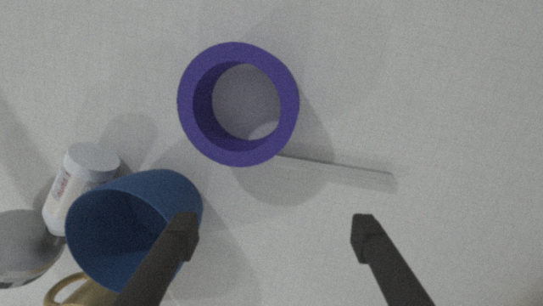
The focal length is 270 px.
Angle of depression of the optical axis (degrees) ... 72
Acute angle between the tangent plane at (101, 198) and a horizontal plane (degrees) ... 83
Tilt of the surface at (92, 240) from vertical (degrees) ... 4
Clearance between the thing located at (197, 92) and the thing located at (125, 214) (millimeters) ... 49
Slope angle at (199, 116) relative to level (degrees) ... 90
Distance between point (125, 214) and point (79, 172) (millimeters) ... 72
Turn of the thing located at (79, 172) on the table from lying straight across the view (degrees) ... 56
